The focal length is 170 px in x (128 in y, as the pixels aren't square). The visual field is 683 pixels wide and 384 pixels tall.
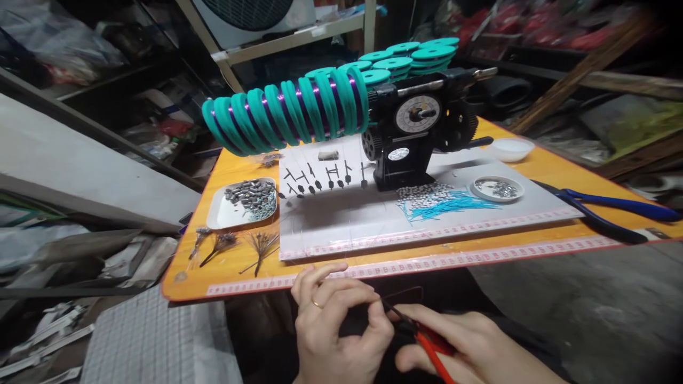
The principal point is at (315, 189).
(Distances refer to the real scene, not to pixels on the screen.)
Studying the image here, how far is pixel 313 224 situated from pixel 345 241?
0.192ft

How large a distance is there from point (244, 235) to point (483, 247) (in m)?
0.348

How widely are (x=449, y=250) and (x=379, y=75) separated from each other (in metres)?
0.407

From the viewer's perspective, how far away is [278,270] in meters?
0.243

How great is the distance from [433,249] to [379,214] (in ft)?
0.284

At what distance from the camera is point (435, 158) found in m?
0.310

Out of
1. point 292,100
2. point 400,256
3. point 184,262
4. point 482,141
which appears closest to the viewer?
point 292,100

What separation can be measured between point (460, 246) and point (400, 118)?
0.739 feet

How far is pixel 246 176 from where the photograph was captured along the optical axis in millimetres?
416

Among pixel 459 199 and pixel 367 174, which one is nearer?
pixel 459 199

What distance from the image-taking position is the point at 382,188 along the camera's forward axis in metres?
0.283

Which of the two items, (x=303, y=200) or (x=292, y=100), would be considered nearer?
(x=292, y=100)

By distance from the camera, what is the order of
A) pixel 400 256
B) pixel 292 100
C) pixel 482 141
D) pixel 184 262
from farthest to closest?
pixel 184 262, pixel 482 141, pixel 400 256, pixel 292 100

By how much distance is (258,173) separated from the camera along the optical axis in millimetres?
415

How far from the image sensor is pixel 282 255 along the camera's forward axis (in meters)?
0.238

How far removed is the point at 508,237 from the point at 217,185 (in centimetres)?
53.2

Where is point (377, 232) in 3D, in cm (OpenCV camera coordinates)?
(8.5, 7.8, 23.5)

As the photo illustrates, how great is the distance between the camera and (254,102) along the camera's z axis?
15.4cm

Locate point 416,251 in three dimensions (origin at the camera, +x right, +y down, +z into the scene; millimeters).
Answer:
(132, 107, 225)

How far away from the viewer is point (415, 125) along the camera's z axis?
0.193 meters

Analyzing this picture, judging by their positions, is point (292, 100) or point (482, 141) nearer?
point (292, 100)

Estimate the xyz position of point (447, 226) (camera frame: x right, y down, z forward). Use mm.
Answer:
(173, 63, 224)

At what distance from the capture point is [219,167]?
46.7 cm
